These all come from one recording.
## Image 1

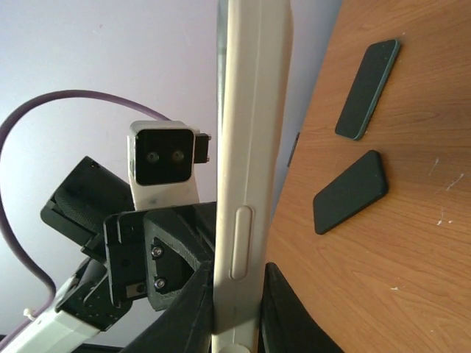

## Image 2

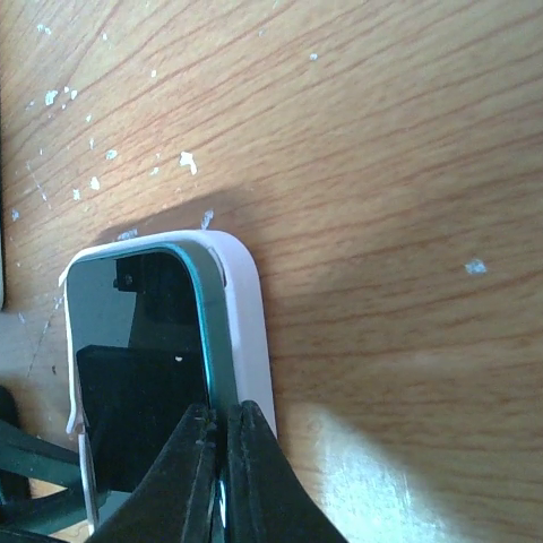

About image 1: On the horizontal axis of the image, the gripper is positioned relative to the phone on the left.
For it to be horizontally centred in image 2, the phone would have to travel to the right.
